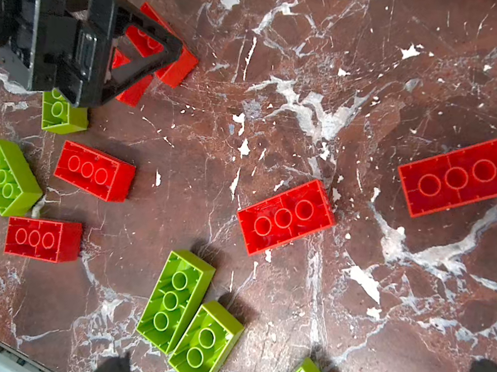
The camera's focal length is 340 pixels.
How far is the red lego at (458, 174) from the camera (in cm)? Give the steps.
Physical size ~ 3.1 cm
Edge pixels: (453, 151), (466, 203)
Size in the image = sqrt((466 - 453)**2 + (203 - 151)**2) = 54 px
Distance = focal length * physical size / size in the image = 340 * 3.1 / 54 = 19.5 cm
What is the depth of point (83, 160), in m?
0.30
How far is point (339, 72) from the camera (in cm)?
26.1
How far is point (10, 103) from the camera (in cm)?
35.8
